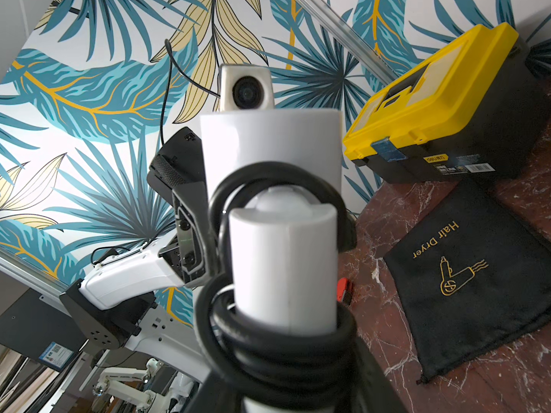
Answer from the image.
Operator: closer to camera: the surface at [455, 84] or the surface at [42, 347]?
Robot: the surface at [455, 84]
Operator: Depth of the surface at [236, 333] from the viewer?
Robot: 7.1 cm
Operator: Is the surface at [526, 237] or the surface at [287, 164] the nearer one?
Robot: the surface at [287, 164]
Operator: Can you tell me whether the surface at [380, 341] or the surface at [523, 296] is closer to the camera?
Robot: the surface at [523, 296]
